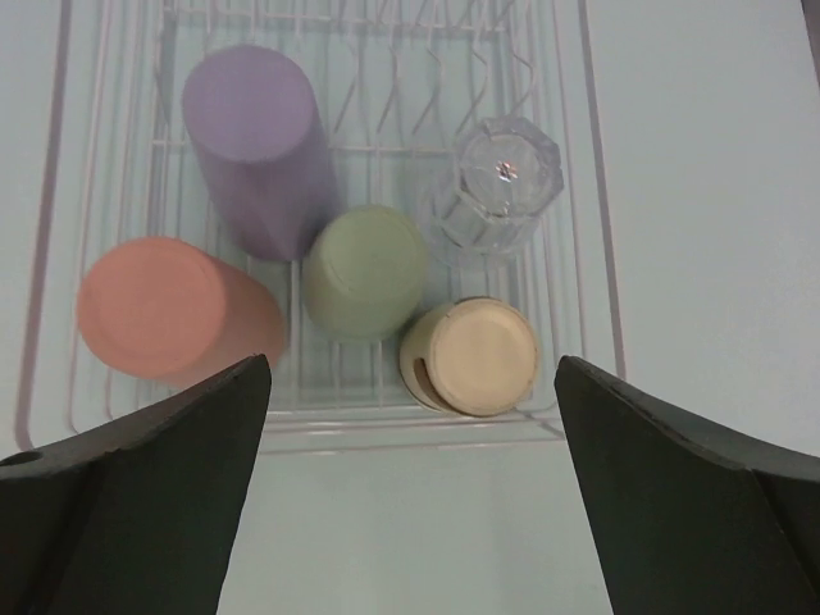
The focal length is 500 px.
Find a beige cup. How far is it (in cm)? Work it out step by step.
Pixel: (468, 358)
Opposite edges: (469, 300), (469, 414)
Apparent span = 414 - 300 = 114 px
True span ≈ 6.2 cm
Depth = focal length * true span / apparent span = 500 * 6.2 / 114 = 27.2 cm
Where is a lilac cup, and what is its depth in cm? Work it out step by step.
Pixel: (249, 101)
Opposite edges: (203, 173), (323, 133)
Apparent span = sqrt((323 - 203)^2 + (173 - 133)^2) = 126 px
True span ≈ 6.1 cm
Depth = focal length * true span / apparent span = 500 * 6.1 / 126 = 24.2 cm
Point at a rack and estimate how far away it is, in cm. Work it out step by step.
Pixel: (402, 71)
Opposite edges: (41, 226), (598, 226)
Apparent span = 598 - 41 = 557 px
True span ≈ 42.0 cm
Depth = focal length * true span / apparent span = 500 * 42.0 / 557 = 37.7 cm
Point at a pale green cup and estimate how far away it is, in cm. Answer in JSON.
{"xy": [365, 265], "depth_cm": 24.9}
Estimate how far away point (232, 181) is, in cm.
24.0
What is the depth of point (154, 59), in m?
0.387
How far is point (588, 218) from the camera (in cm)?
40.3
